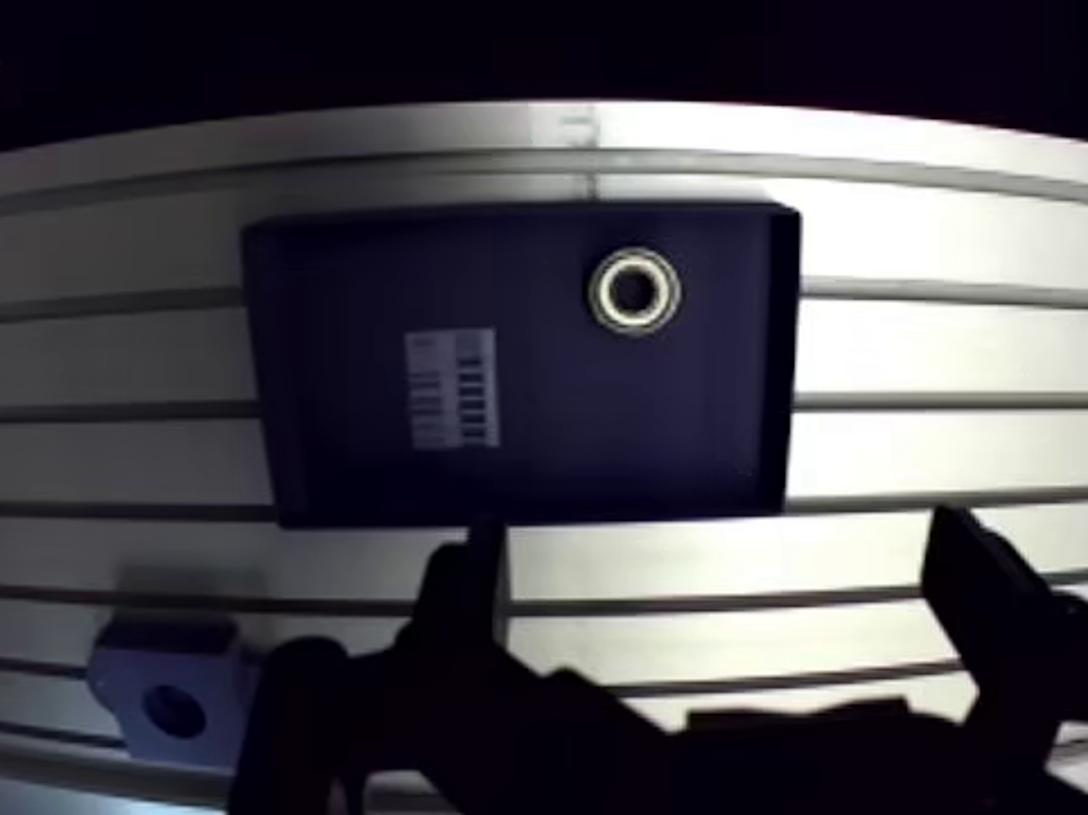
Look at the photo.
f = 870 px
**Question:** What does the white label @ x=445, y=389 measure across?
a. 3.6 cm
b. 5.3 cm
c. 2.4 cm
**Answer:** a

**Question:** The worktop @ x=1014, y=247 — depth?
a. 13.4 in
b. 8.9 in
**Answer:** a

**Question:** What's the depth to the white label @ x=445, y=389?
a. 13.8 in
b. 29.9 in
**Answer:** a

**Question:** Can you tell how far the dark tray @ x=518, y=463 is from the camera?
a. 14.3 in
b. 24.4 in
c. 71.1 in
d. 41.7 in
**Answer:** a

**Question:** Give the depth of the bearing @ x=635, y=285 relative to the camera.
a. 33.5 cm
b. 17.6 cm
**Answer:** a

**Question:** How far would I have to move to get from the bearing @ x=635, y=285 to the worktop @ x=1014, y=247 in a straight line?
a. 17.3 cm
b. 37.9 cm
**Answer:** a

